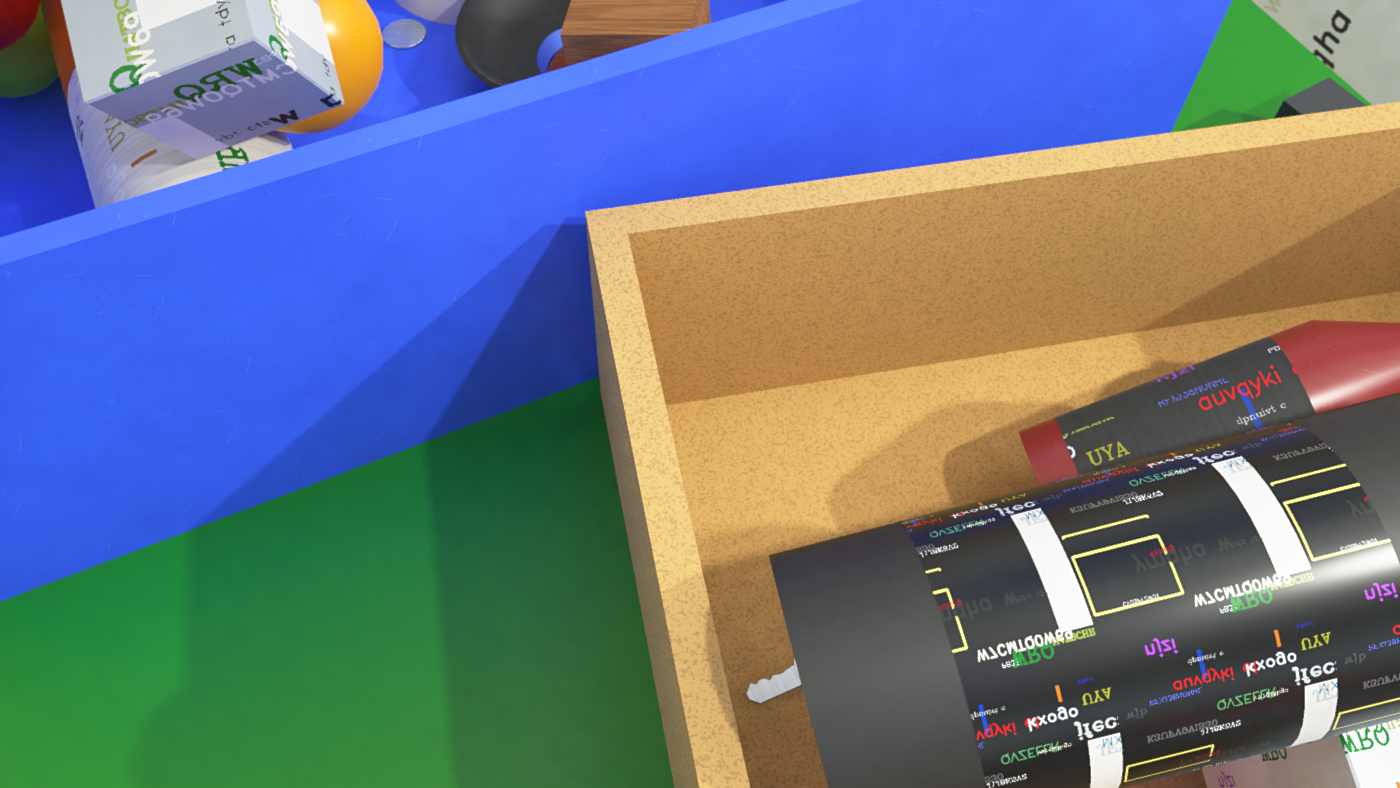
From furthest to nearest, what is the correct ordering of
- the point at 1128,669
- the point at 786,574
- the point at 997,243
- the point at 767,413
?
the point at 767,413
the point at 997,243
the point at 786,574
the point at 1128,669

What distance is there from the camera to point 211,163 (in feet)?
1.626

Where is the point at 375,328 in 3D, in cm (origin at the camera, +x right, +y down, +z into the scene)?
(-12.3, -2.5, 45.7)

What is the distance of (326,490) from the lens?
513mm

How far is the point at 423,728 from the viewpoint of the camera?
0.457 metres

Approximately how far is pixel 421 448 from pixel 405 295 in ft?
0.321

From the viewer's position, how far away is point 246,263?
1.323 feet

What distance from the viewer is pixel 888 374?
549 mm

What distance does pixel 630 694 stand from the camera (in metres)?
0.466

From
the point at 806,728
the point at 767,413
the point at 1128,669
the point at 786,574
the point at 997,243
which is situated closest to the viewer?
the point at 1128,669

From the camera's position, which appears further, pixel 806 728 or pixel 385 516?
pixel 385 516

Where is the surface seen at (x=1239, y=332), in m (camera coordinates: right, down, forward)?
(0.253, -0.029, 0.567)

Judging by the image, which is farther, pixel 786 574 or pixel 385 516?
pixel 385 516

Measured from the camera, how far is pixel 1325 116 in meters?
0.481

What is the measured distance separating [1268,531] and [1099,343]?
0.257 m

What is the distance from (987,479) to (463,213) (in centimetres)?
24.8

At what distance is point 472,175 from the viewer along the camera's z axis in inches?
16.46

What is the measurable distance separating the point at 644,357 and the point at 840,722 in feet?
0.484

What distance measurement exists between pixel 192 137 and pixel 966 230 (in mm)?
302

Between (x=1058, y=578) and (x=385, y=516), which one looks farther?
(x=385, y=516)

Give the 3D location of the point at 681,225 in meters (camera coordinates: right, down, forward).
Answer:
(-0.007, -0.062, 0.441)

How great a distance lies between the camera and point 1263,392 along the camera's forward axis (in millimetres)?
438

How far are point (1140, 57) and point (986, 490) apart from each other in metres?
0.210
